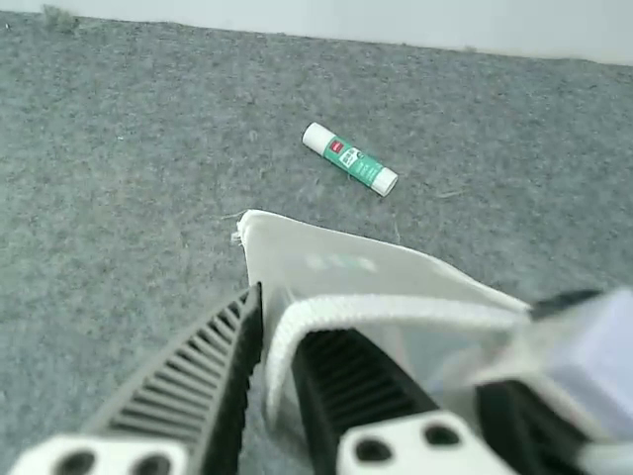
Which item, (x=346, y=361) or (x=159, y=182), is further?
(x=159, y=182)

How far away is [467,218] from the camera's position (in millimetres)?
316

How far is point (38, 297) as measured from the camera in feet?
0.95

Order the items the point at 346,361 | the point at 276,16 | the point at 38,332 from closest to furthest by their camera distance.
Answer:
the point at 346,361 → the point at 38,332 → the point at 276,16

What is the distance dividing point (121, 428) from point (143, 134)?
0.32 meters

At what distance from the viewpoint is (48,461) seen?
0.07 m

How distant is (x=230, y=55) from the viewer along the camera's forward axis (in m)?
0.40

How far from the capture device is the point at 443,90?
37.3cm

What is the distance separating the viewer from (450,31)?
1.364ft

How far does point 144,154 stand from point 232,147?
68 mm

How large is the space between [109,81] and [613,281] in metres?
0.42

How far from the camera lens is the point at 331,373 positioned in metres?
0.09

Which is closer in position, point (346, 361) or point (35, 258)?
point (346, 361)

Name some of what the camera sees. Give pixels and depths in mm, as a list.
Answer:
- glue stick (348, 159): 323 mm

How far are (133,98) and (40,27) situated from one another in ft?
0.43

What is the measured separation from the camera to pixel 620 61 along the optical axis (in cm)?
41.3

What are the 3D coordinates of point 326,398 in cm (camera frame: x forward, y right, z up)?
(8.7, 0.2, -3.0)

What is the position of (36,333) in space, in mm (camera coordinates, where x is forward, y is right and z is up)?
(279, -175, -57)
